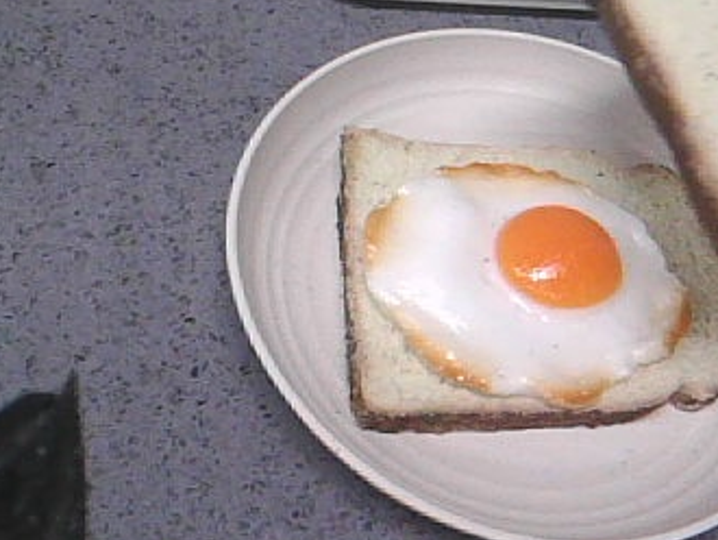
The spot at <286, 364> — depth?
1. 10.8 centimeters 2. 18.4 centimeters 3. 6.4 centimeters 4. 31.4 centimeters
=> 4
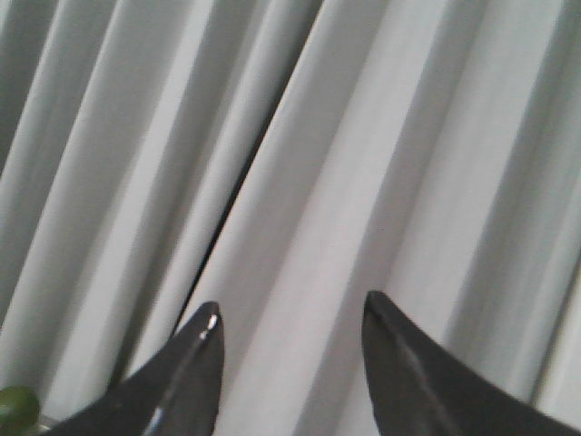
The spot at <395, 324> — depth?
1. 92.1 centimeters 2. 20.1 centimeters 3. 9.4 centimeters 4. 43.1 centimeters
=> 3
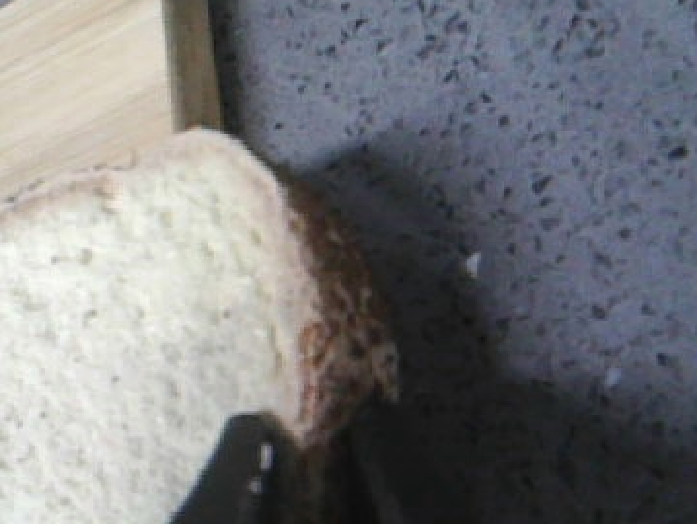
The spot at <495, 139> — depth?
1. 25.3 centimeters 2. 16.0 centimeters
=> 2
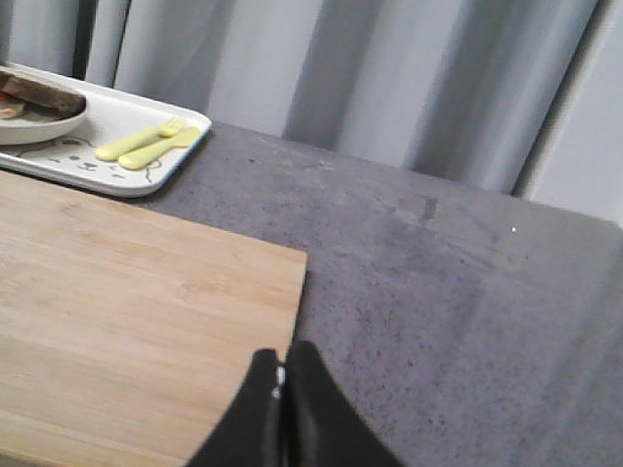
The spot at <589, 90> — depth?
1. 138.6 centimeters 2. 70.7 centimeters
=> 2
